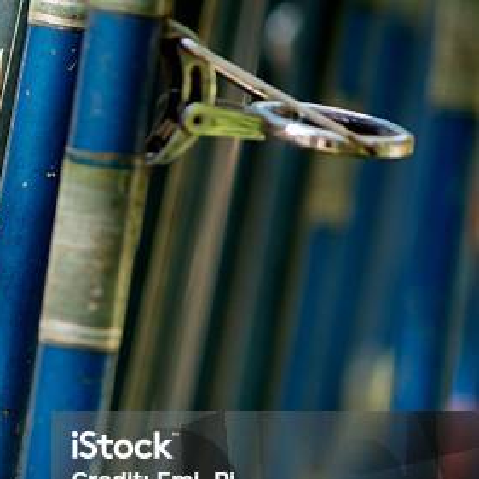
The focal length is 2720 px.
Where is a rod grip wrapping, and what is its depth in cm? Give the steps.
Position in the image: (92, 253)
Endpoints: (77, 346), (104, 162)
Apparent size = √((104 - 77)² + (346 - 162)²) = 186 px
Real size ≈ 3.6 cm
Distance = focal length · real size / apparent size = 2720 · 3.6 / 186 = 52.6 cm
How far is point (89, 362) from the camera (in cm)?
52.7
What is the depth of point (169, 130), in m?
0.534
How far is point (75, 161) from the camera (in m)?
0.525
